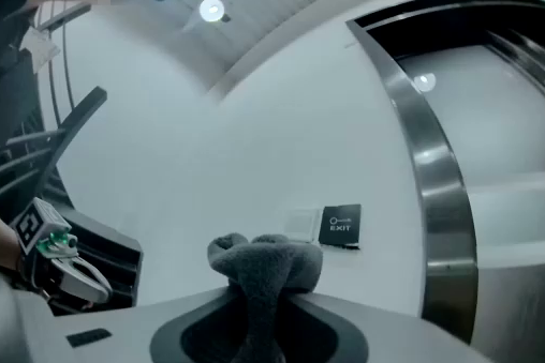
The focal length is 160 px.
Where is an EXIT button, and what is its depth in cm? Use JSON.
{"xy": [340, 225], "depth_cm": 29.9}
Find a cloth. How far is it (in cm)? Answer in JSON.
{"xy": [264, 289], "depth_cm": 8.6}
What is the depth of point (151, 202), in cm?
227.7
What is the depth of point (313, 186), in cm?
40.3
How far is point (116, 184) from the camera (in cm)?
193.4
